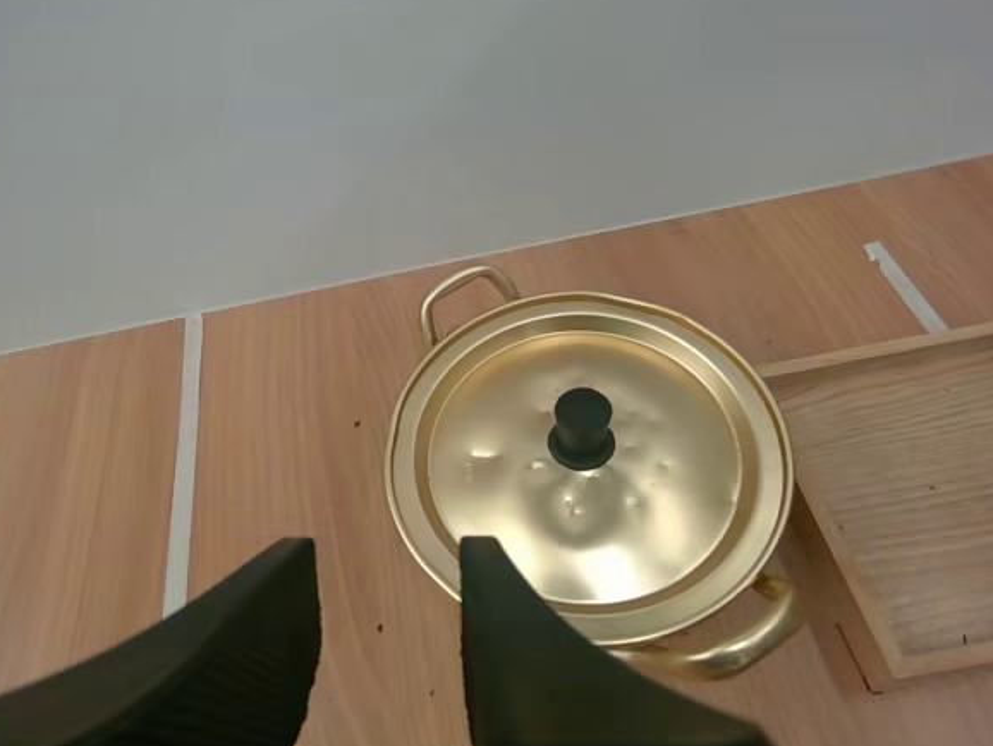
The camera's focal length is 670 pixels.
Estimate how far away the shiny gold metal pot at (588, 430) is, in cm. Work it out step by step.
True span ≈ 16.5 cm
Edge pixels: (394, 423), (785, 519)
Span in pixels = sqrt((785 - 394)^2 + (519 - 423)^2) = 403 px
Depth = focal length * true span / span in pixels = 670 * 16.5 / 403 = 27.4 cm
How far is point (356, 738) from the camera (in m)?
0.296
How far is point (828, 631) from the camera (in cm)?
29.8
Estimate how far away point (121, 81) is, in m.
0.324
